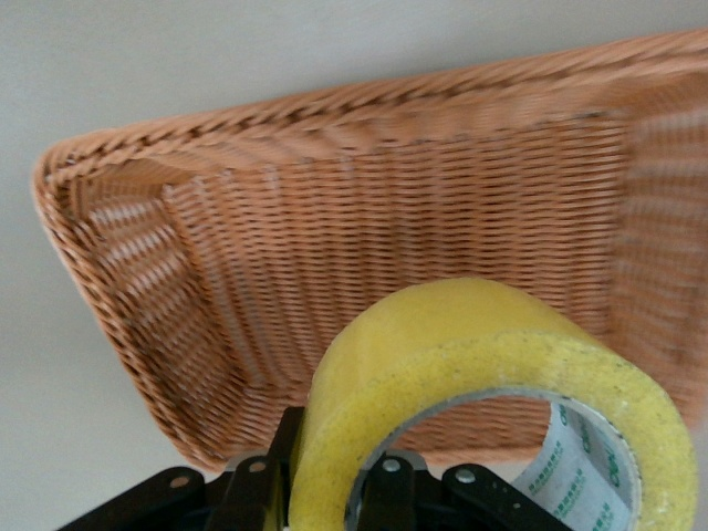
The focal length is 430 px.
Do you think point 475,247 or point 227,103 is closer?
point 227,103

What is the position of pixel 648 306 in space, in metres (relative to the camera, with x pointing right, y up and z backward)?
(0.175, -0.022, -0.255)

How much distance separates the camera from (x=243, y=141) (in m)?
0.201

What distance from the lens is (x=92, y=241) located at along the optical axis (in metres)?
0.233

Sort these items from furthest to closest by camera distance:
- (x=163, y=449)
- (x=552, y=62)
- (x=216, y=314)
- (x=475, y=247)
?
1. (x=163, y=449)
2. (x=216, y=314)
3. (x=475, y=247)
4. (x=552, y=62)

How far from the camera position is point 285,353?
0.321 metres

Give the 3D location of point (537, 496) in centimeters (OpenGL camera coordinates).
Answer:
(6.7, -8.4, -15.8)

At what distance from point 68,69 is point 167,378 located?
19.2 cm

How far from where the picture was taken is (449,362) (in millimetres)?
103

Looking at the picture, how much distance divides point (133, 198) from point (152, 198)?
0.013 metres

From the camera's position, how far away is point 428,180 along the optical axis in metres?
0.250

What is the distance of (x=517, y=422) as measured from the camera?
286 millimetres

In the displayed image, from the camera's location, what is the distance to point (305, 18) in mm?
218

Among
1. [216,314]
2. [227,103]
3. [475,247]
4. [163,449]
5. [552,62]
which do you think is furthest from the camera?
[163,449]

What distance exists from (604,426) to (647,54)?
140 mm

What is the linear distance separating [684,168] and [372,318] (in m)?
0.185

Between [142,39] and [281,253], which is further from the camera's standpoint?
[281,253]

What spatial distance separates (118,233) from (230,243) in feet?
0.212

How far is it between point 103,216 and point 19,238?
0.110 meters

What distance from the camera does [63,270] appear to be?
30.5cm

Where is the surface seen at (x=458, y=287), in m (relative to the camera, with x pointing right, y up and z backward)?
(0.032, -0.005, -0.137)

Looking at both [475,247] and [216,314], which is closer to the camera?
[475,247]

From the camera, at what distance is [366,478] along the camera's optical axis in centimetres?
11.2
